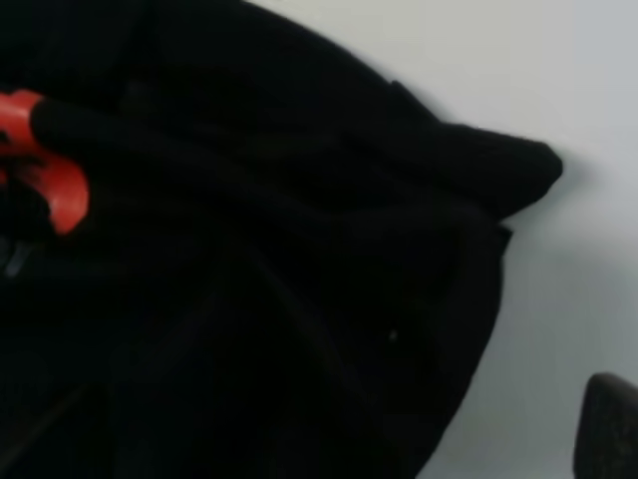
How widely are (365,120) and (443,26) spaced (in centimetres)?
4.1

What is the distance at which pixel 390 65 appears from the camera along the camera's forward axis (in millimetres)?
203

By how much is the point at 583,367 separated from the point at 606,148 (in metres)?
0.075

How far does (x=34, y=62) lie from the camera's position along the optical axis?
7.62 inches

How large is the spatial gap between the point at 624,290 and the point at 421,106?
9.3 cm

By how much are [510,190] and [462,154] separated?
0.020m

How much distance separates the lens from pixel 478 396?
0.208 meters

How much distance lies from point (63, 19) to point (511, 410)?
0.197 metres

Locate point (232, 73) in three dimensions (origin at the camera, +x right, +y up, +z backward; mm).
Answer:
(-28, 57, -201)

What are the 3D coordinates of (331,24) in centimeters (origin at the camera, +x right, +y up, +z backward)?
(0.5, 7.3, -20.2)

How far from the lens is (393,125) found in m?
0.201

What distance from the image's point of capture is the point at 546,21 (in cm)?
20.3

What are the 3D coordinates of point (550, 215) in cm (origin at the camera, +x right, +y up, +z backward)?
(7.9, 1.0, -20.5)

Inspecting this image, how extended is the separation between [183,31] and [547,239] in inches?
5.55

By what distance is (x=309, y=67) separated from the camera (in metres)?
0.202

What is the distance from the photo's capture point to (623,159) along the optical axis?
0.669 ft

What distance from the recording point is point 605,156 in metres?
0.204

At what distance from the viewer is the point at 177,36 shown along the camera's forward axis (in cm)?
20.1
